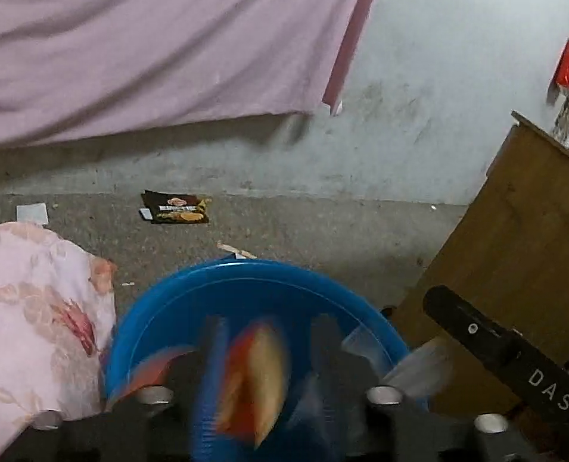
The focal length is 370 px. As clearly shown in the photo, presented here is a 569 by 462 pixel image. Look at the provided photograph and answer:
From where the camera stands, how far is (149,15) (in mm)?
726

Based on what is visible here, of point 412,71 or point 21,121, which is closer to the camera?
point 21,121

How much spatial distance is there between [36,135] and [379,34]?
44.12 inches

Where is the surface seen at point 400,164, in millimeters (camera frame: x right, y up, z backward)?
(544, 310, -1643)

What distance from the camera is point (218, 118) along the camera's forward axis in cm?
99.2

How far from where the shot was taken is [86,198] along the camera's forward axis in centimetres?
102.2

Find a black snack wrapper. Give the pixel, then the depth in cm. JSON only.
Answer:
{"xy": [177, 208], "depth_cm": 114.1}

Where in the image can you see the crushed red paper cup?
(252,392)

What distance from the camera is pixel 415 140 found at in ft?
5.184

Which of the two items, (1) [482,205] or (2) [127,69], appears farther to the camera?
(2) [127,69]

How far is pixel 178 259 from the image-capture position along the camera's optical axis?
98.8 centimetres

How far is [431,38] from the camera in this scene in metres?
1.223

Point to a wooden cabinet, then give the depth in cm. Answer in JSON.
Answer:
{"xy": [544, 249], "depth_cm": 55.4}

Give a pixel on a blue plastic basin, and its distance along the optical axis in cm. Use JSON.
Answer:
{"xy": [198, 302], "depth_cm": 34.6}

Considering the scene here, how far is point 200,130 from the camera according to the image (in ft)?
3.545

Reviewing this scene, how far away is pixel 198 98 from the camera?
3.022 feet

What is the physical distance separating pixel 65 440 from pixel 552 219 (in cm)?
72.6

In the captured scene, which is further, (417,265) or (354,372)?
(417,265)

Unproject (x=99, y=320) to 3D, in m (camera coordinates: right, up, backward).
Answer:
(-0.164, -0.080, -0.290)

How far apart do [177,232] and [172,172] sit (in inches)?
8.13

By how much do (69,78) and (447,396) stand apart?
111.3 centimetres
